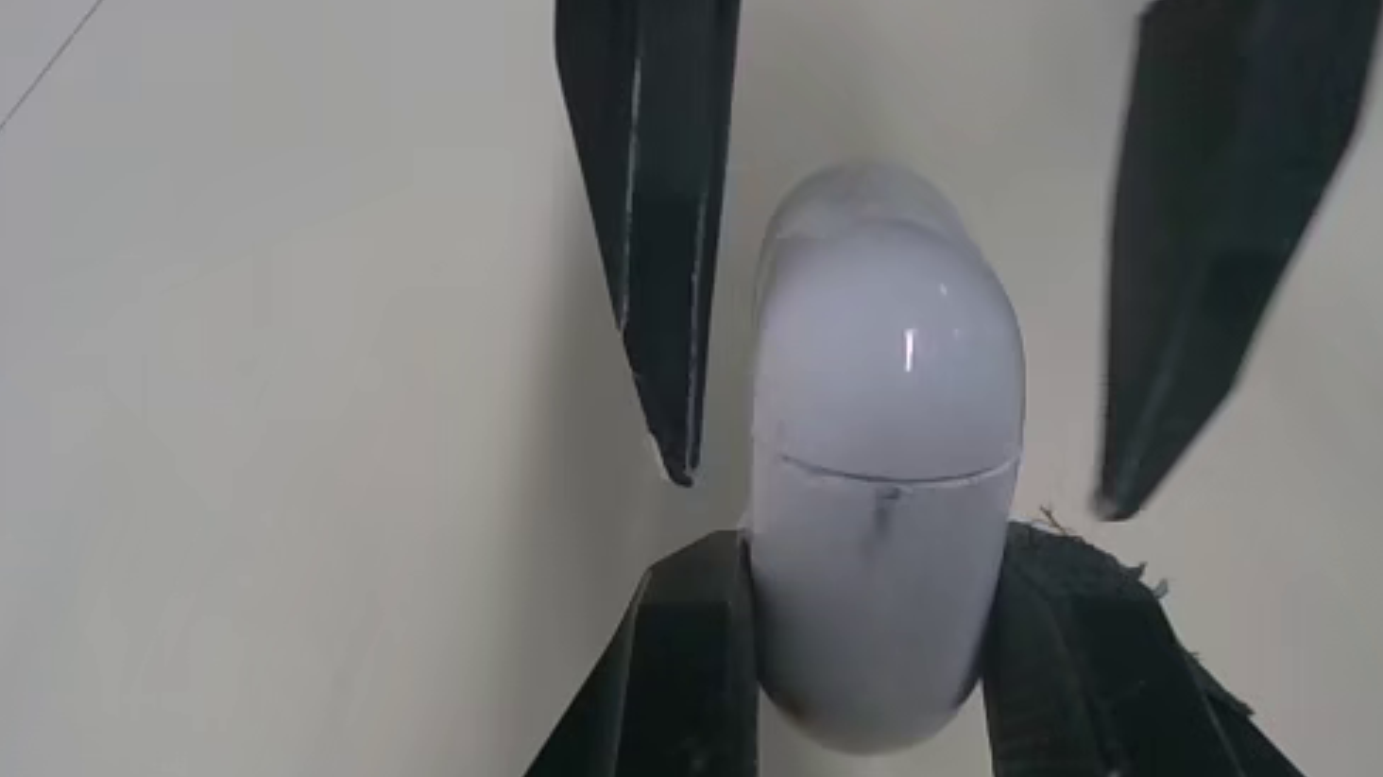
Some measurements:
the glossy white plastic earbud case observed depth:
73 millimetres.
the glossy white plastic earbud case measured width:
18 millimetres.
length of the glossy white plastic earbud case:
45 millimetres.
